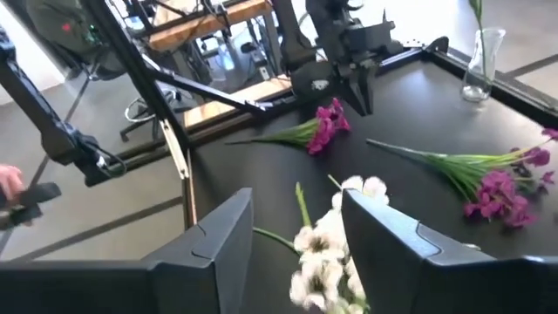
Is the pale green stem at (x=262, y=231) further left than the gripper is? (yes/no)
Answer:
Yes
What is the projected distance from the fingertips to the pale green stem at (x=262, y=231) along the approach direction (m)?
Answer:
Roughly 0.347 meters ahead of the tips.
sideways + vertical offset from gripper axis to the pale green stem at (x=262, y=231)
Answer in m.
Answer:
Move the gripper 0.038 meters to the left and 0.265 meters down.
